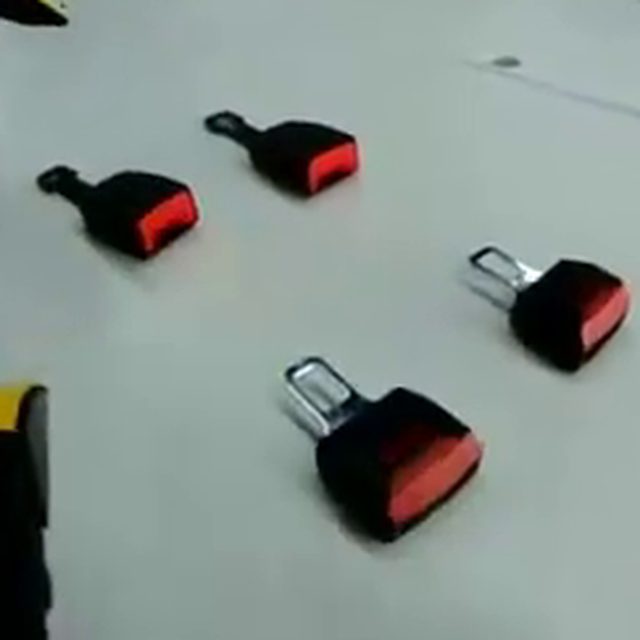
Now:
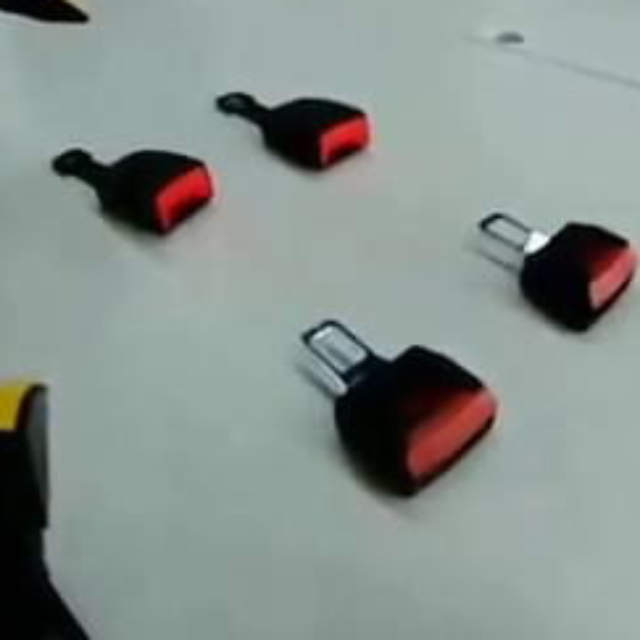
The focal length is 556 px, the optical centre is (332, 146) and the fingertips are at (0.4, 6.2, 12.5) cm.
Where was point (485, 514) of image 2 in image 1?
[471, 558]
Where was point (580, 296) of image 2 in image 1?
[572, 337]
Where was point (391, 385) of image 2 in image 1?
[374, 428]
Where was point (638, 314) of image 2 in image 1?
[630, 354]
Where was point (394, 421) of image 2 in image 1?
[377, 465]
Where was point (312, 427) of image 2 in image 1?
[294, 469]
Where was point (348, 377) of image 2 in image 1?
[332, 418]
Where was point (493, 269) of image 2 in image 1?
[483, 306]
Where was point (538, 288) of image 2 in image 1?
[528, 327]
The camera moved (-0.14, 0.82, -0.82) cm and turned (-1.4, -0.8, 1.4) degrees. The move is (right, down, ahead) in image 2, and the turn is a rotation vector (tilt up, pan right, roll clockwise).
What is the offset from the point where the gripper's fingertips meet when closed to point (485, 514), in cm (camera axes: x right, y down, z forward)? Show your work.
Match in image 1: (471, 558)
Lens distortion: too large to triangulate
Depth ≈ 16.6 cm
Right of the camera ≈ 5.6 cm
Down from the camera ≈ 13.6 cm
Offset = (right, down, depth) − fingertips = (5.6, 13.6, 16.6) − (0.4, 6.2, 12.5) = (5.2, 7.4, 4.1) cm
Is that point where the fingertips would close? no
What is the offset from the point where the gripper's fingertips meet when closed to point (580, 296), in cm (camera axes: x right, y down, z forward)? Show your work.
Match in image 1: (572, 337)
Lens distortion: too large to triangulate
Depth ≈ 23.2 cm
Right of the camera ≈ 11.5 cm
Down from the camera ≈ 6.9 cm
Offset = (right, down, depth) − fingertips = (11.5, 6.9, 23.2) − (0.4, 6.2, 12.5) = (11.1, 0.7, 10.7) cm
Is that point where the fingertips would close? no
